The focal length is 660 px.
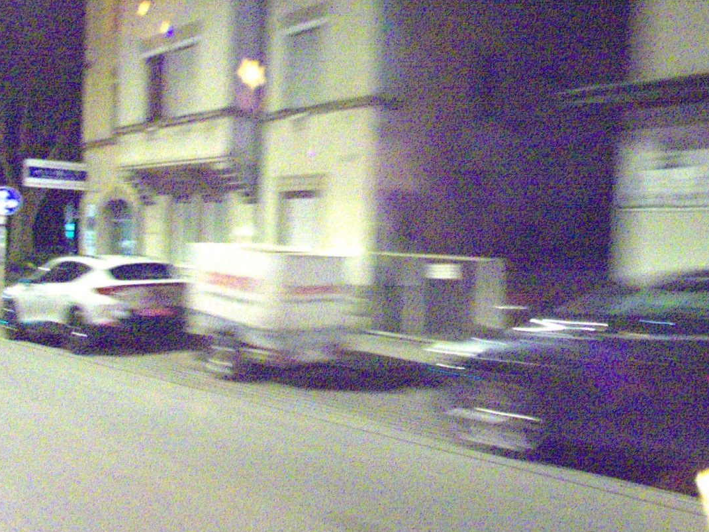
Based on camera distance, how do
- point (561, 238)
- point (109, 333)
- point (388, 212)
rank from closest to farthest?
point (109, 333), point (388, 212), point (561, 238)

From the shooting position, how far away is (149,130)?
51.2ft

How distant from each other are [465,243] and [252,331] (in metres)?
6.83

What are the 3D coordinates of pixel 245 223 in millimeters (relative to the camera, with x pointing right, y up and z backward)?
(-2297, 884, -14350)

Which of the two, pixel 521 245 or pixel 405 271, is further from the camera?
pixel 521 245

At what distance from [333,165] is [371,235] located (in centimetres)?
160

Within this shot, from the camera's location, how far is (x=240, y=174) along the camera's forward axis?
13731 mm

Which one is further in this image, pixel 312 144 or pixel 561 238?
pixel 561 238

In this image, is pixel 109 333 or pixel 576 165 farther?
pixel 576 165

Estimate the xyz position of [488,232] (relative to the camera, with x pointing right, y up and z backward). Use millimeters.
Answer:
(2948, 720, -14295)

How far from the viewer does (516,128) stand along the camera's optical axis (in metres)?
15.1

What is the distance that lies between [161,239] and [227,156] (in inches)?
169

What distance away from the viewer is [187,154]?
14.5 m

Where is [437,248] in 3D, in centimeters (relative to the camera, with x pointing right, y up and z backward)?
(167, 34, -1306)

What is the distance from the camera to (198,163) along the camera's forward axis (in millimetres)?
14166

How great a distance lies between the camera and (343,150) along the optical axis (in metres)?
12.1

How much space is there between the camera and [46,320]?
36.9ft

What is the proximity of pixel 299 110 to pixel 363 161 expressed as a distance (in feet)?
7.46

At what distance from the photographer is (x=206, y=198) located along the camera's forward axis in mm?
15422

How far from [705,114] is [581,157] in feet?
32.5

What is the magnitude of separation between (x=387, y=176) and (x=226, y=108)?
150 inches

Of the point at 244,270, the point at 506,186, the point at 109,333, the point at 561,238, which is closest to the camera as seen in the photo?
the point at 244,270

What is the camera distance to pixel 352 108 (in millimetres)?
11870
